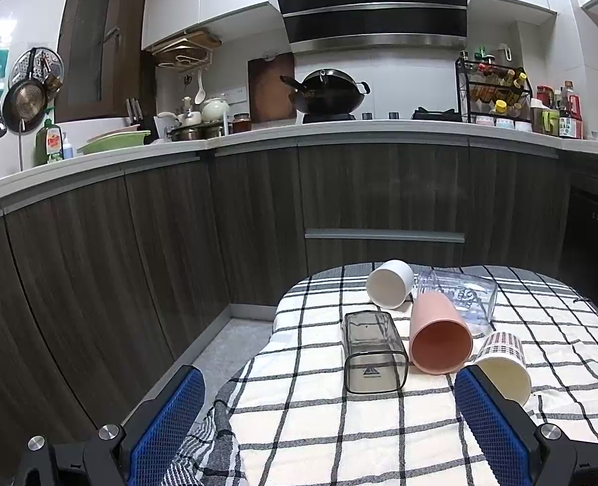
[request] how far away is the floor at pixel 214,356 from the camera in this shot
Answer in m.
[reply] Its depth is about 1.154 m.
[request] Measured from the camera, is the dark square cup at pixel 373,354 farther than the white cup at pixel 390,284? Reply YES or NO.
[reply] NO
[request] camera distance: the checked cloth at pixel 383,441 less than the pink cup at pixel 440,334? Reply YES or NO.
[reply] YES
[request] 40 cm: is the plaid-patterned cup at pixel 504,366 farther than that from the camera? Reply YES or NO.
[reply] NO
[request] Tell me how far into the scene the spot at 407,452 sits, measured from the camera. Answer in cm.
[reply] Somewhere near 21.1 cm.
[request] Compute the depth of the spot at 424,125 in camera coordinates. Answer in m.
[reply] It's 0.899 m away.
